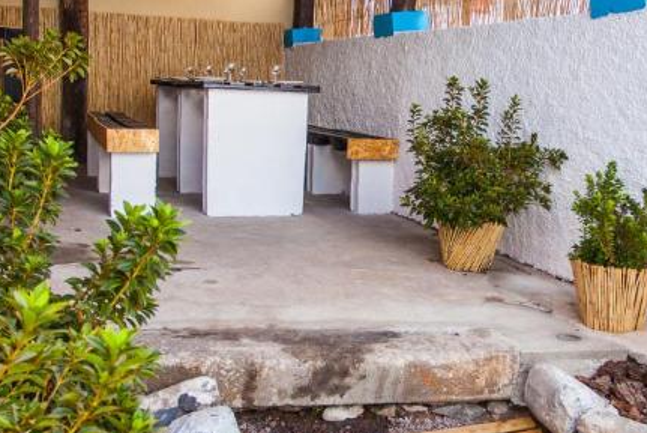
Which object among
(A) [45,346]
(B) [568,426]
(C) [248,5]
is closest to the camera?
(A) [45,346]

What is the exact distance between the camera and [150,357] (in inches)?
54.5

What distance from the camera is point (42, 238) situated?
86.1 inches

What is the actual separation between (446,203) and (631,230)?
1179 mm

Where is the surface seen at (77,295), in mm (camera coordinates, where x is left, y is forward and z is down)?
(560, 1884, 182)

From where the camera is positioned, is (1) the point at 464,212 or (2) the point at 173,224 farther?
(1) the point at 464,212

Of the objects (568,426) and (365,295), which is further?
(365,295)

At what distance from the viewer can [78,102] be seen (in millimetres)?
9149

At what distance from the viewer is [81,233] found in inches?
203

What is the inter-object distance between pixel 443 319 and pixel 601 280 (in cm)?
71

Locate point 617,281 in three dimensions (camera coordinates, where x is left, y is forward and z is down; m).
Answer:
(-1.27, 3.29, 0.28)

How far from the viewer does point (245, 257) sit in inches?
181

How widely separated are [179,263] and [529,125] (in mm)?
2234

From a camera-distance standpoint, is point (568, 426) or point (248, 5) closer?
point (568, 426)

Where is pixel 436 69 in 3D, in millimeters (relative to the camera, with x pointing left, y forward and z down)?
(-877, 6011, -1123)

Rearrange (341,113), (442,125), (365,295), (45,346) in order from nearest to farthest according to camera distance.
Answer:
(45,346)
(365,295)
(442,125)
(341,113)

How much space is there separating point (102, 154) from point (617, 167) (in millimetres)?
4185

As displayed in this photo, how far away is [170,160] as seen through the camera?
841cm

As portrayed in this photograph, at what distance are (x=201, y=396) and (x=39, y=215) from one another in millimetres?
902

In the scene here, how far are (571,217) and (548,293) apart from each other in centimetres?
53

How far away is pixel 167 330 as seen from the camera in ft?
10.1

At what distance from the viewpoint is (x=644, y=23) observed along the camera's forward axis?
3820mm

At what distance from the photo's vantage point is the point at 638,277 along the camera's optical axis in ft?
10.8
